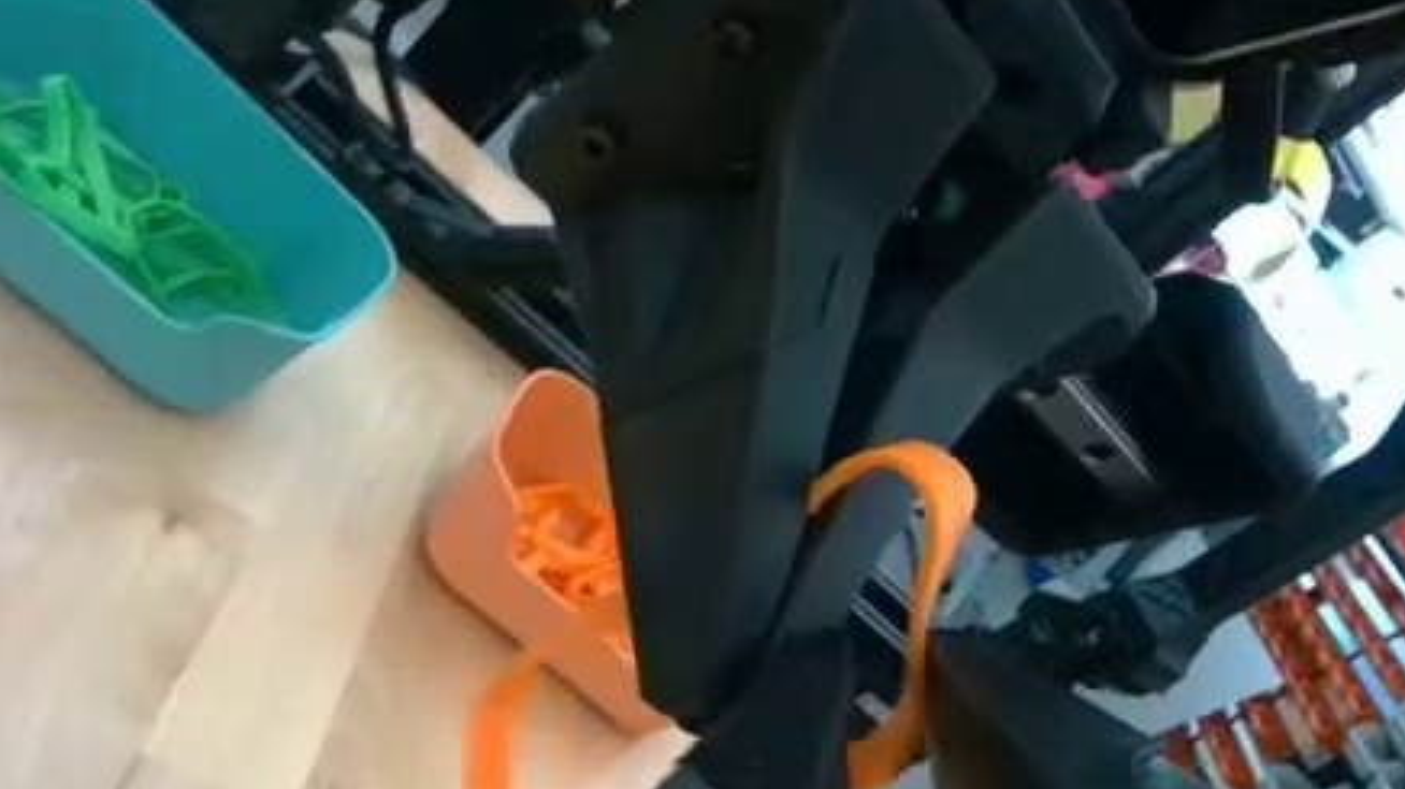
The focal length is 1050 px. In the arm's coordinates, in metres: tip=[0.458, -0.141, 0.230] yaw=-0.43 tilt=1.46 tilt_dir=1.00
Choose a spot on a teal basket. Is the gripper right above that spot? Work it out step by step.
Teal basket: pixel (1, 11)
Where the gripper would land: below the picture
Gap right in the picture: about -0.207 m
Gap up in the picture: about 0.295 m
Picture right, in the arm's axes = (cos(yaw), sin(yaw)) = (cos(-0.43), sin(-0.43)) = (0.909, -0.417)
Picture up, in the arm's axes = (-sin(yaw), cos(yaw)) = (0.417, 0.909)
Move = gap right * picture right + gap up * picture up = -0.207 * (0.909, -0.417) + 0.295 * (0.417, 0.909) = (-0.065, 0.354) m
Goal = tip + move = (0.458, -0.141) + (-0.065, 0.354) = (0.393, 0.213) m
Length of the move = sqrt((-0.065)^2 + 0.354^2) = 0.360 m
Lined up (within 0.02 m)? 0.360 >= 0.02, so no
